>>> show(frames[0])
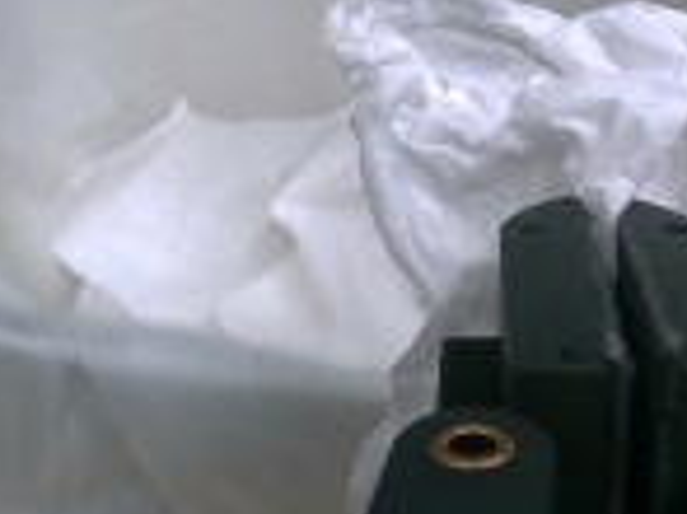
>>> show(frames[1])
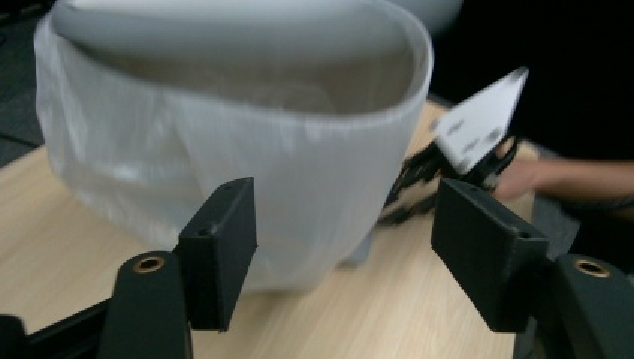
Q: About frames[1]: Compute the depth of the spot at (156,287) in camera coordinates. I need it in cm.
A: 5.9 cm
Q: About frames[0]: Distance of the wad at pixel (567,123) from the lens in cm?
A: 12.2 cm
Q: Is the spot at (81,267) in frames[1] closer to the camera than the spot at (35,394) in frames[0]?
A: no
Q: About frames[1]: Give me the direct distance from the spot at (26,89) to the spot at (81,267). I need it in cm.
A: 161.6 cm
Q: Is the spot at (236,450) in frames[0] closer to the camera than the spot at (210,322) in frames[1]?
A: no
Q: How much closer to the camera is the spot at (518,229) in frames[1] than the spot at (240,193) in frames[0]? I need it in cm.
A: 25.0 cm
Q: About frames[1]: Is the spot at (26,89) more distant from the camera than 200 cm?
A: no
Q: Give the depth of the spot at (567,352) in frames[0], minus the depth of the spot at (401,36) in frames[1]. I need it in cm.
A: -16.4 cm
